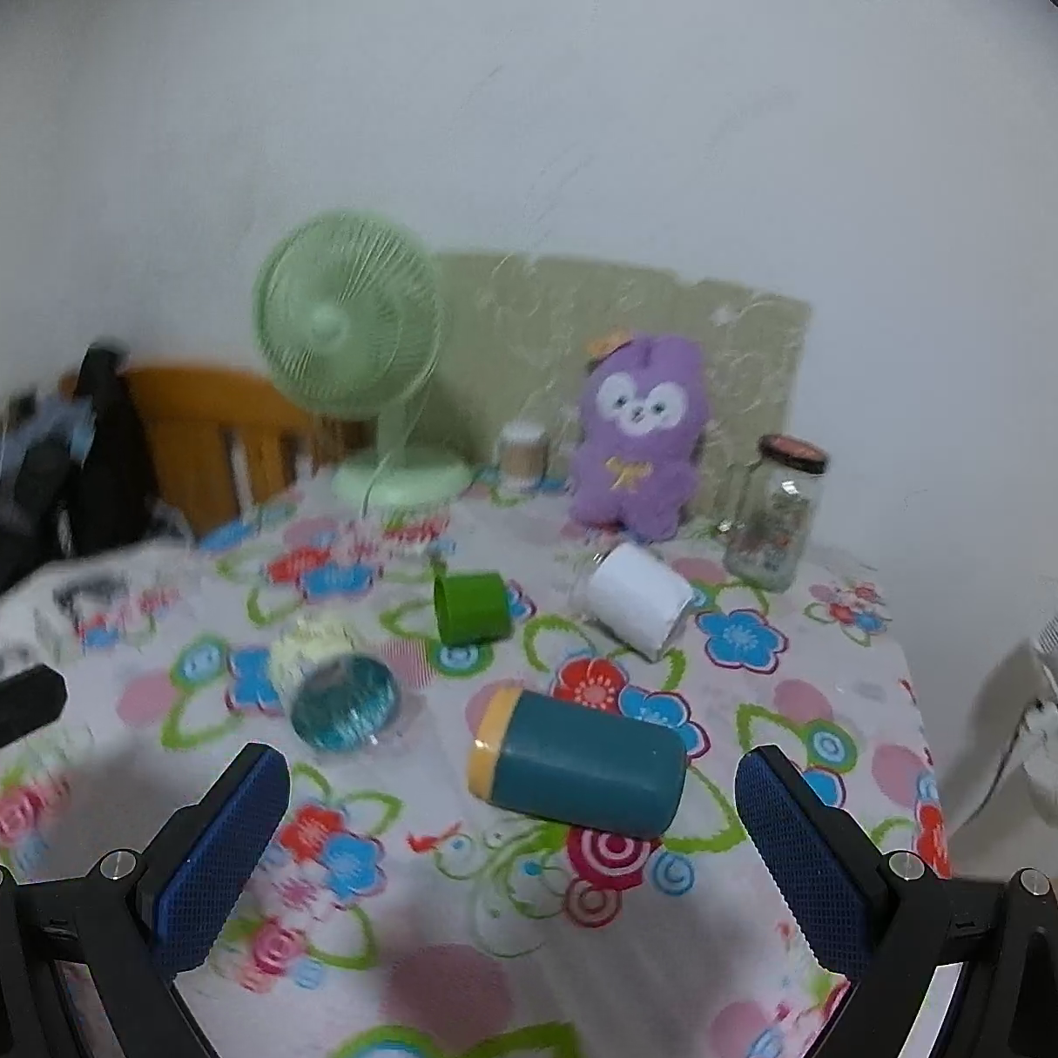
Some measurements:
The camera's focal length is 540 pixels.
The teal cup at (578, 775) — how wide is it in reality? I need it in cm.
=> 6.4
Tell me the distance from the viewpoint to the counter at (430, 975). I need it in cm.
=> 20.2
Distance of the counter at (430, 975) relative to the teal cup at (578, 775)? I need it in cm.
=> 12.4
